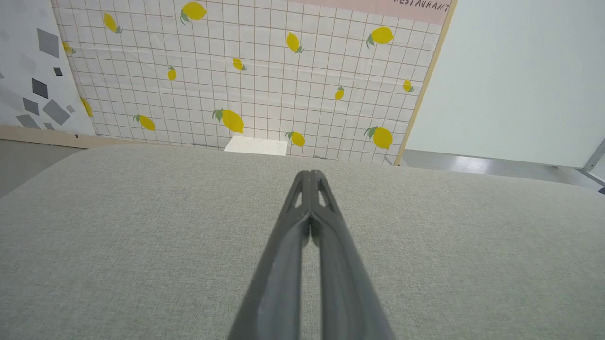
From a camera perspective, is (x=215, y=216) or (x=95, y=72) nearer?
(x=215, y=216)

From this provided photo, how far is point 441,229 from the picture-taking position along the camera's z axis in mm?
284

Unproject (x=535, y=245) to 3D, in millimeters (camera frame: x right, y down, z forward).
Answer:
(295, 106, 276)

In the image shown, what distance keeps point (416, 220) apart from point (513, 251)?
11.4 cm

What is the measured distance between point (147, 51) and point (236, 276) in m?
0.870

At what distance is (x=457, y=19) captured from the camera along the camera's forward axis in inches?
33.50

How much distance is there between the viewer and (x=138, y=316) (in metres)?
0.176

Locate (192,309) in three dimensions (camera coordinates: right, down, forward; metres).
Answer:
(-0.088, 0.121, 0.184)

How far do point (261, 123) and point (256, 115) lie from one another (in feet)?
0.111

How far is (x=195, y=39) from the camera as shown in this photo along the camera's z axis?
751mm

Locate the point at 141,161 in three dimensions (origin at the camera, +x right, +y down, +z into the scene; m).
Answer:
(-0.253, 0.000, 0.363)

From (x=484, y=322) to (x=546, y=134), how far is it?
1.409 metres

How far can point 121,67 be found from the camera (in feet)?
2.619

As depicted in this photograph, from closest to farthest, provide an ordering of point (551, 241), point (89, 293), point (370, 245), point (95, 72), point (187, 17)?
point (89, 293) → point (370, 245) → point (551, 241) → point (187, 17) → point (95, 72)

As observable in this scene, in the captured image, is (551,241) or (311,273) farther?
(551,241)

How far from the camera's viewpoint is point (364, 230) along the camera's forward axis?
274mm

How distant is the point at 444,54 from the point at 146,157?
108.1 cm

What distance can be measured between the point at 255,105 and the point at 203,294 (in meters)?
0.750

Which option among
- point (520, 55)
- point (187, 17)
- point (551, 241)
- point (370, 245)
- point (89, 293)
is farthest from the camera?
point (520, 55)

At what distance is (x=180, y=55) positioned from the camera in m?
0.777

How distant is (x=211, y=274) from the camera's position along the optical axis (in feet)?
0.688

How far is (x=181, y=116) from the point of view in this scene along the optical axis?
898 mm

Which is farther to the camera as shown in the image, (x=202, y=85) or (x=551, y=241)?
(x=202, y=85)
